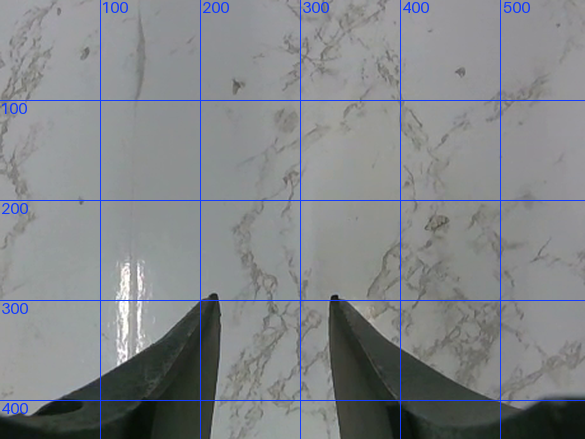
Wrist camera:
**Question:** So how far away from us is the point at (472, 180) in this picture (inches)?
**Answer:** About 10.4 inches.

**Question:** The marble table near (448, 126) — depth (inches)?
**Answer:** About 10.5 inches.

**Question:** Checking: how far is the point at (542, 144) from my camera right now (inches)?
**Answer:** About 10.5 inches.

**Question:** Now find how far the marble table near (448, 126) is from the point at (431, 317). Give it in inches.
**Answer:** About 4.0 inches.

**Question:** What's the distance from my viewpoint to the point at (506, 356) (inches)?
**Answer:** About 10.1 inches.

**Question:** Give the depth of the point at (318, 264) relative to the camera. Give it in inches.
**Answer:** About 10.2 inches.

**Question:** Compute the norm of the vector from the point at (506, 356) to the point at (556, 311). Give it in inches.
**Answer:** About 1.4 inches.

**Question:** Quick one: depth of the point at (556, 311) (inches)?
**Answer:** About 10.2 inches.

